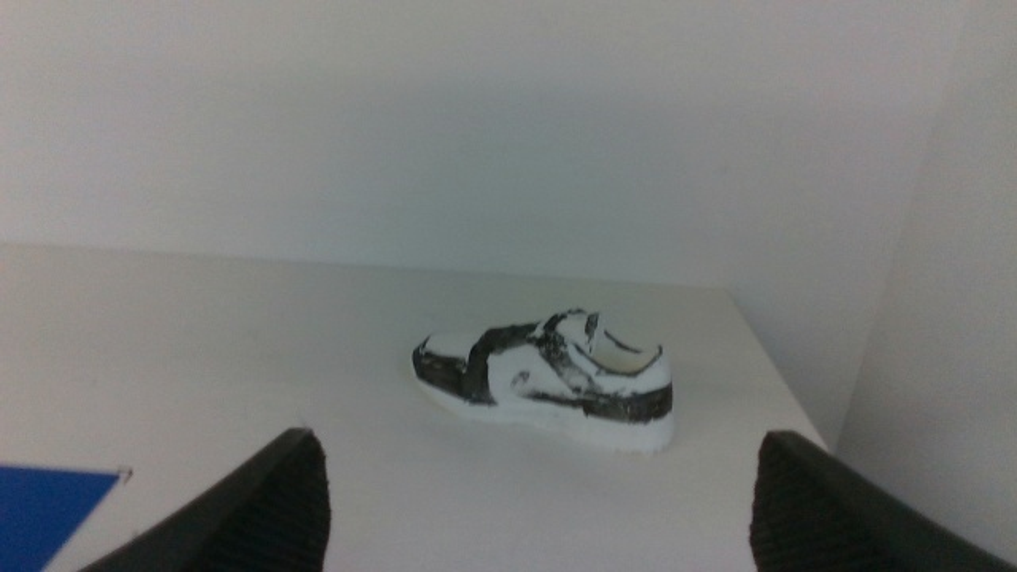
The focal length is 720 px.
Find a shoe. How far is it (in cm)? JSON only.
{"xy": [547, 377], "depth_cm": 42.2}
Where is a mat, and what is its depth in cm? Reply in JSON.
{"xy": [58, 512], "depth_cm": 35.3}
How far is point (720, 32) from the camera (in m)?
0.578
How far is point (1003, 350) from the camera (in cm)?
51.4
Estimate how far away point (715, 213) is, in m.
0.636
